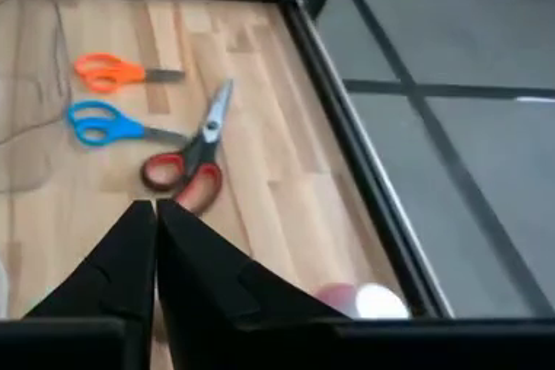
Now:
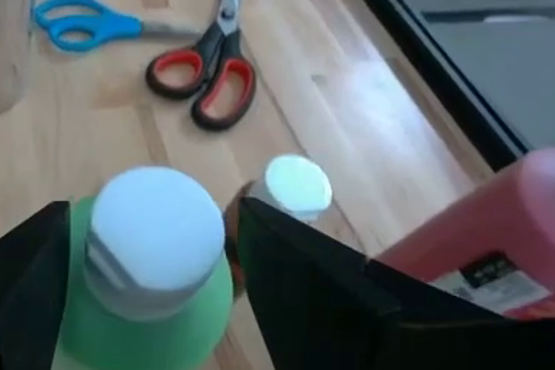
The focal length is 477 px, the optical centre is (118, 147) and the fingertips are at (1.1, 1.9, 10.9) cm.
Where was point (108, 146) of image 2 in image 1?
[104, 222]
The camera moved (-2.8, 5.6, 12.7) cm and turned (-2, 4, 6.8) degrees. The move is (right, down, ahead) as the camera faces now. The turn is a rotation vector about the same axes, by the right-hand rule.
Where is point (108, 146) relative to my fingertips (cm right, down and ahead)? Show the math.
Match in image 1: (104, 222)
Lens distortion: small
Corrected for the turn = (104, 222) rotated by (2, -4, -6.8) degrees = (79, 208)
Disparity in y = 208 − 146 = 62 px
Pixels from centre = 208 − 147 = 61 px
Depth = (focal length × move down − pixels from centre × move ahead) / disparity = (477 × 5.6 − 61 × 12.7) / 62 = (2671.2 − 774.7) / 62 = 1896.5 / 62 = 30.6 cm
Right of the camera = (x − centre x) × depth / focal length = (108 − 118) × 30.6 / 477 = -0.6 cm
Down from the camera = (y − centre y) × depth / focal length = (146 − 147) × 30.6 / 477 = -0.1 cm
From the fingertips = (right, down, depth) − fingertips = (-0.6, -0.1, 30.6) − (1.1, 1.9, 10.9) = (-1.7, -2.0, 19.7) cm
Is that point where the fingertips would close? no
